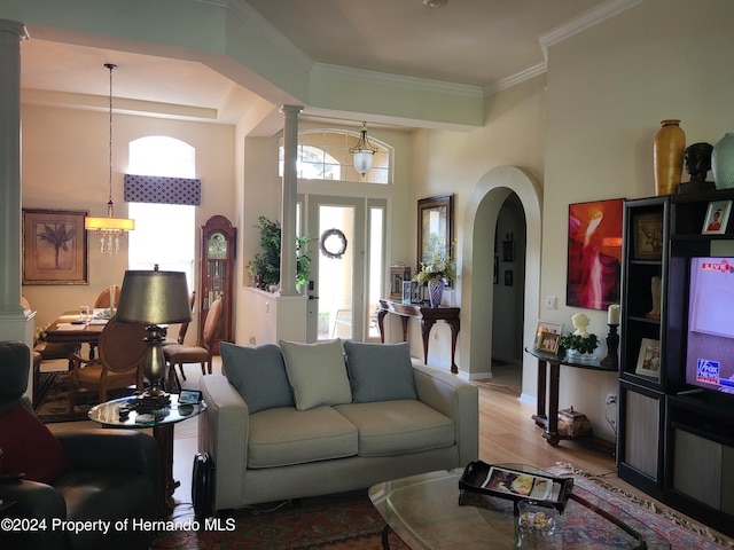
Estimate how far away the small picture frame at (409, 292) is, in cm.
755.5
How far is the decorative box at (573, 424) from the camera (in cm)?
440.6
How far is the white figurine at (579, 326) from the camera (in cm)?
437.9
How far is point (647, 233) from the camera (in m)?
3.652
